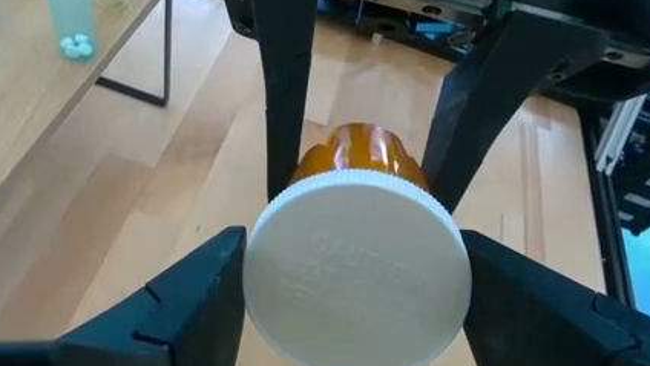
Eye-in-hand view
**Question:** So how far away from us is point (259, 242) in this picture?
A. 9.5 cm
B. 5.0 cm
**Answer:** A.

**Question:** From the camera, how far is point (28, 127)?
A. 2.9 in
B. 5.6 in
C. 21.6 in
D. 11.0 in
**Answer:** D.

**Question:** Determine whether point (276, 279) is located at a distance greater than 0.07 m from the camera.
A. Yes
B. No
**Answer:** A.

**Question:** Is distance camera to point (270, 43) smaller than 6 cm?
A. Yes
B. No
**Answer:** B.

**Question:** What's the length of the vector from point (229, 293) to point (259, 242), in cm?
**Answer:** 1.2 cm.

